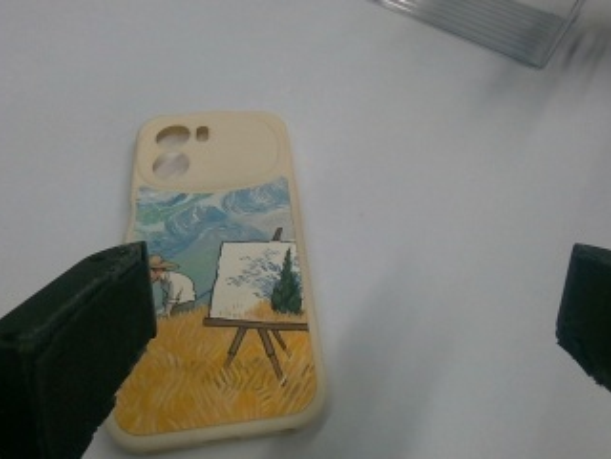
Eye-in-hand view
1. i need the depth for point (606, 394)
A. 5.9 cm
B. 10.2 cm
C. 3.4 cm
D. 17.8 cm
D
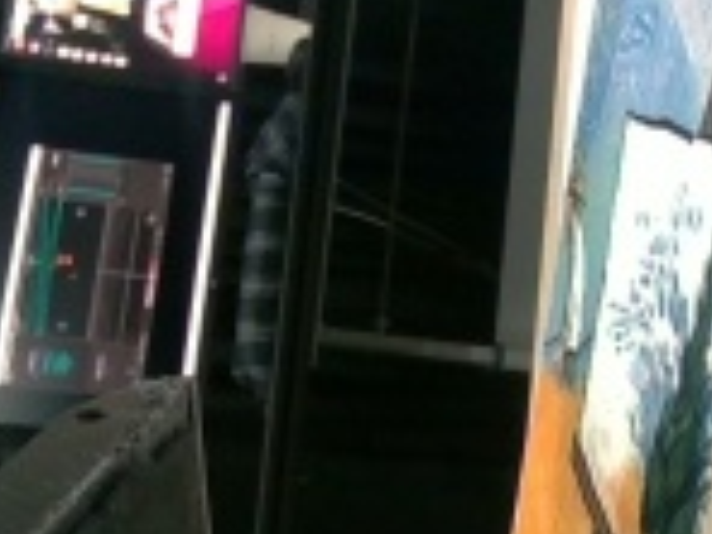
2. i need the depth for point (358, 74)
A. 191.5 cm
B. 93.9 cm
A
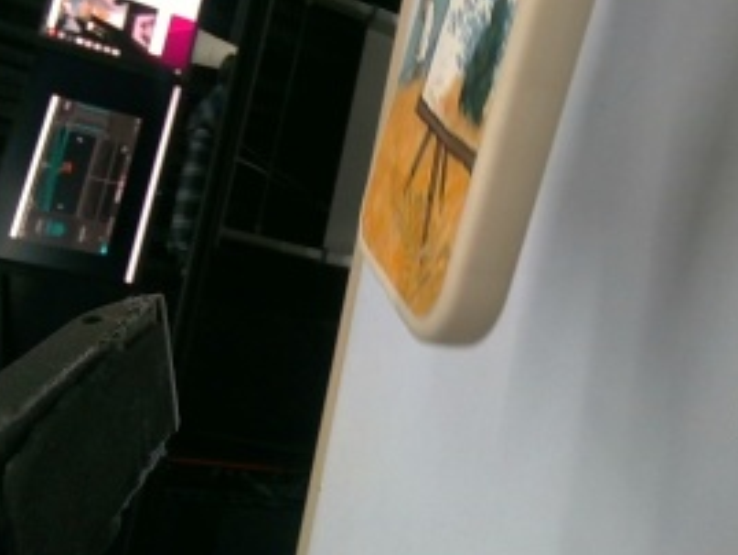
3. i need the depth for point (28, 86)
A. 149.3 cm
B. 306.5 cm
A
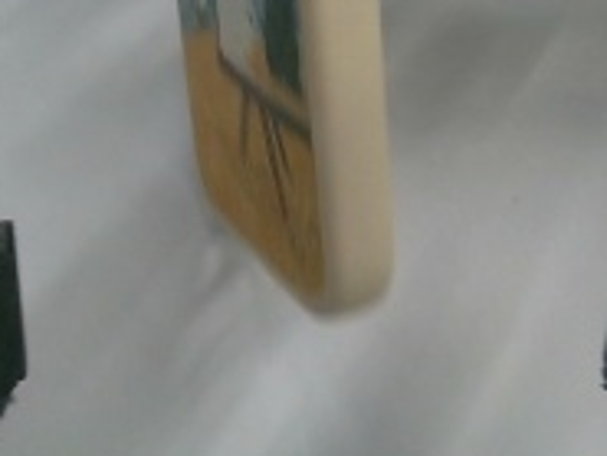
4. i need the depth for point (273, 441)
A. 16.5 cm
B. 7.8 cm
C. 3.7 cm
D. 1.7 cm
A
